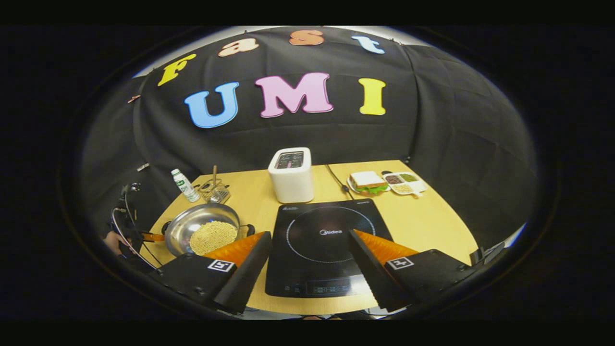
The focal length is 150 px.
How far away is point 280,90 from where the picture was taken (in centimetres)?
49.3

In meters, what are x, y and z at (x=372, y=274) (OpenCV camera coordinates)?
(0.045, 0.071, 0.074)

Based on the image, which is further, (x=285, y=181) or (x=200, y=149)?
(x=200, y=149)

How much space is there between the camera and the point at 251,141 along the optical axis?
2.141 ft

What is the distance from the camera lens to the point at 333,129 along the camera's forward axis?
2.099ft

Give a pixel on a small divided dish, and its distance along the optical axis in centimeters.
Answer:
[405, 183], 46.3 centimeters

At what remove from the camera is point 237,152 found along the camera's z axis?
687 millimetres

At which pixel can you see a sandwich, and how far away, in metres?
[367, 181], 0.462 metres

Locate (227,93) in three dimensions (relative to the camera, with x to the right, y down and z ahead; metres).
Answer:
(-0.383, -0.492, 0.456)

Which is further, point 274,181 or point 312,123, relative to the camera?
point 312,123

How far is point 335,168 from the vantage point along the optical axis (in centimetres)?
65.8

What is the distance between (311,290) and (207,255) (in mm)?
202

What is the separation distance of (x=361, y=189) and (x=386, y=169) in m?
0.26

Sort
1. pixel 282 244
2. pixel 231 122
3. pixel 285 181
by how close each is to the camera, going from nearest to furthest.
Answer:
pixel 282 244, pixel 285 181, pixel 231 122

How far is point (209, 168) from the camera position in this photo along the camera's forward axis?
28.96 inches

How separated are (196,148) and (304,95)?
0.68m

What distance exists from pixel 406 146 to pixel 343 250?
81.8 centimetres

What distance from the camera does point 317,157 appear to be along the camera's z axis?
74.3cm

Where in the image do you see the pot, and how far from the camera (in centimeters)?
(192, 223), 35.2 centimeters

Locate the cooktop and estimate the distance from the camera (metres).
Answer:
(326, 250), 0.268 metres

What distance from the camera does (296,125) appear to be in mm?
618
